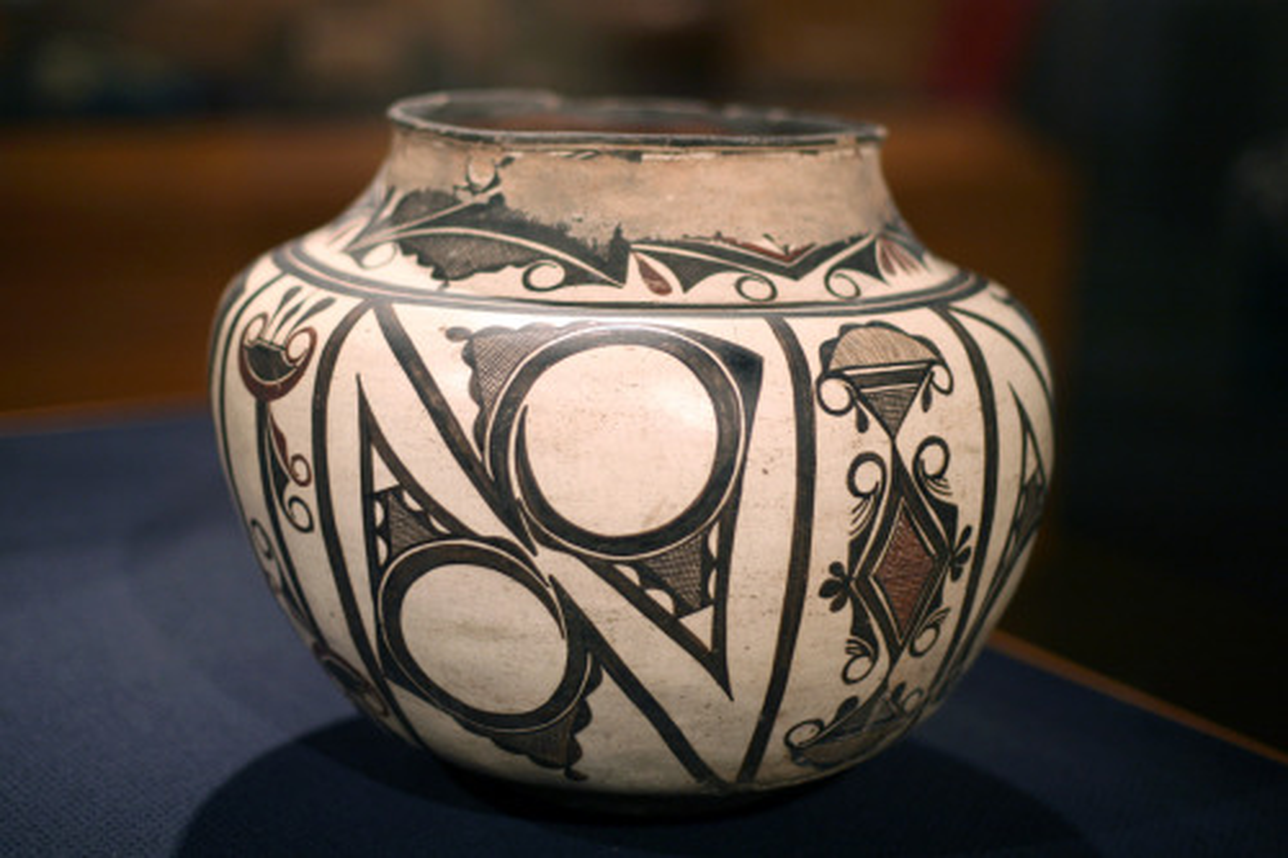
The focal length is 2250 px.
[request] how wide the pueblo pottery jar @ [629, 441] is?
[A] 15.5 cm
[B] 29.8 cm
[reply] B
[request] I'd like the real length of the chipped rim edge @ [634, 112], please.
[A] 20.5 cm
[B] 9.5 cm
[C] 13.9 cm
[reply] A
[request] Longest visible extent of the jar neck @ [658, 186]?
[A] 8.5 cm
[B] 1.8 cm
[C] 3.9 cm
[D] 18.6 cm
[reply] D
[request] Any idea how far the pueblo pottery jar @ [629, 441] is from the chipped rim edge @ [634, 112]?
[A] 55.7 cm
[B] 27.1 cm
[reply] B
